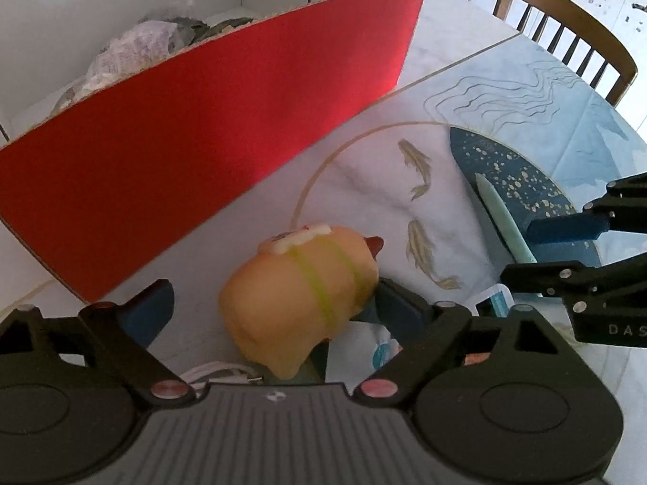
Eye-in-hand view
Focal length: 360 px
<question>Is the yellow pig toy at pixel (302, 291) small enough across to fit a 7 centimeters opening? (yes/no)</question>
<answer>Yes</answer>
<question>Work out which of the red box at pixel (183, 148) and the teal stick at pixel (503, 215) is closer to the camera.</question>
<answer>I'd say the red box.</answer>
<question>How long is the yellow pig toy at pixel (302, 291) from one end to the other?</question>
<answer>It comes to about 6.9 centimeters.</answer>
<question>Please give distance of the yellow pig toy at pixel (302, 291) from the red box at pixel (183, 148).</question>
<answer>Looks like 7.4 centimeters.</answer>
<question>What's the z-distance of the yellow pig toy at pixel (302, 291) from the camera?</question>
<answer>Depth: 12.8 centimeters.</answer>
